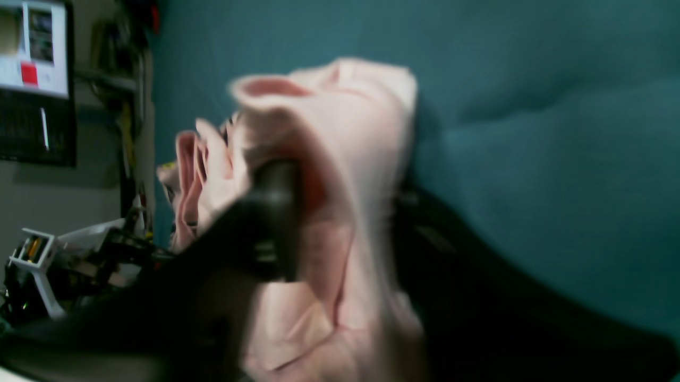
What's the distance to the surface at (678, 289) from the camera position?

about 5.0 cm

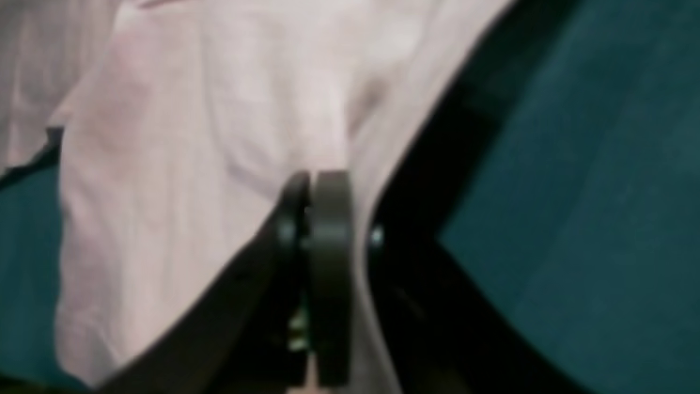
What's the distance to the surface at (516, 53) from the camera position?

about 11.0 cm

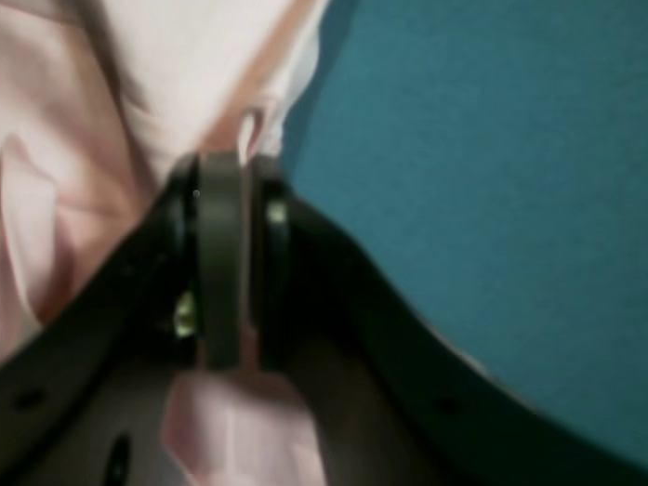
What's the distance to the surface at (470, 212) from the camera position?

about 15.9 cm

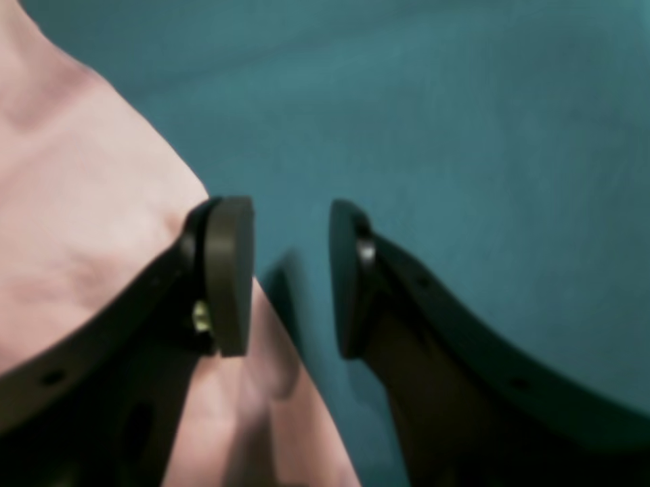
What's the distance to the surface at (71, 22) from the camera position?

about 15.0 cm

